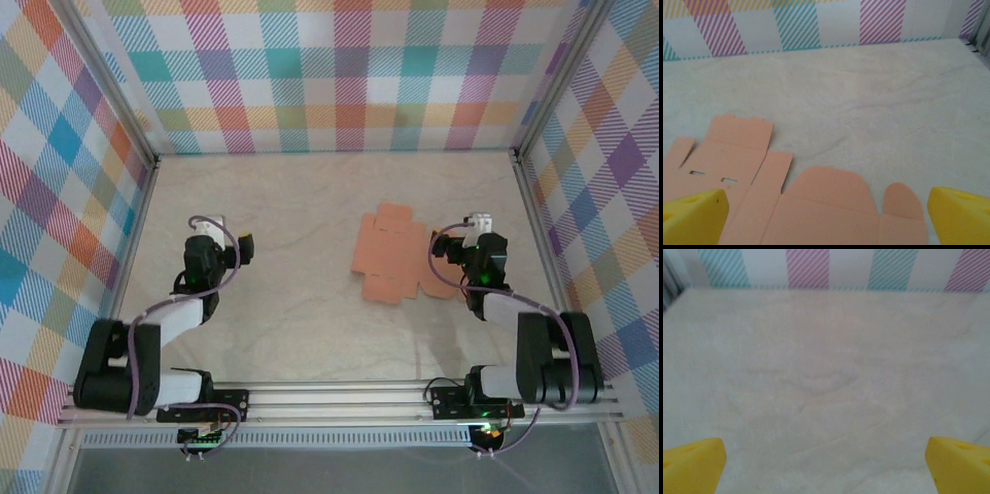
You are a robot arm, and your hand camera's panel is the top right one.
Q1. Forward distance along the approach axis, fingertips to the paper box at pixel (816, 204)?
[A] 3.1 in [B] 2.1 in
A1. [A] 3.1 in

